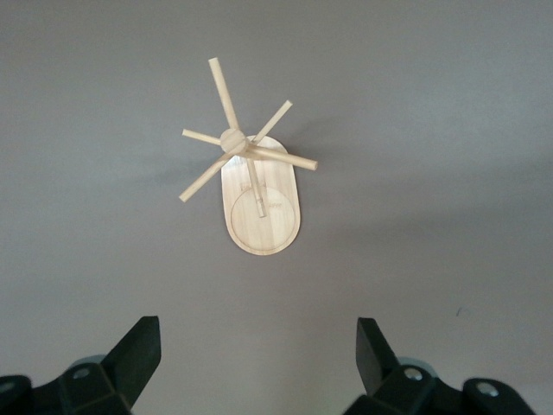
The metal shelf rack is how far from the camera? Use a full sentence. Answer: No metal shelf rack in view, so I can't say.
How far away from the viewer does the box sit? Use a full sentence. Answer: I don't see any box in this image.
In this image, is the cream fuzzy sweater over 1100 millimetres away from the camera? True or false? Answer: I can't see the cream fuzzy sweater here.
